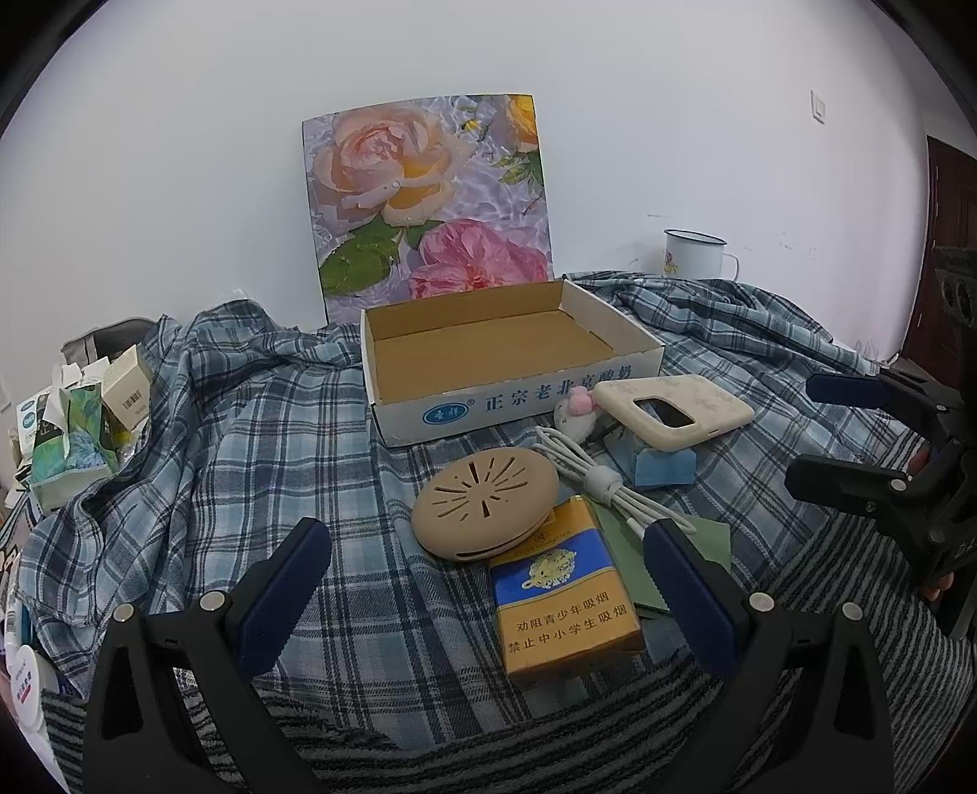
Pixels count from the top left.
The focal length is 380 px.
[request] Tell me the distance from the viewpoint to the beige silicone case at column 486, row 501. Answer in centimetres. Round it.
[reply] 18 cm
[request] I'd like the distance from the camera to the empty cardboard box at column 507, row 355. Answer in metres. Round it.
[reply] 0.36 m
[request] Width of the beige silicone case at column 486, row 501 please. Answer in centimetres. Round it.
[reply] 8 cm
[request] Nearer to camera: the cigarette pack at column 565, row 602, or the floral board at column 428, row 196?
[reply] the cigarette pack
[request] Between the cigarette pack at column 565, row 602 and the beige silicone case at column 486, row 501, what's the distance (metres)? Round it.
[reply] 0.07 m
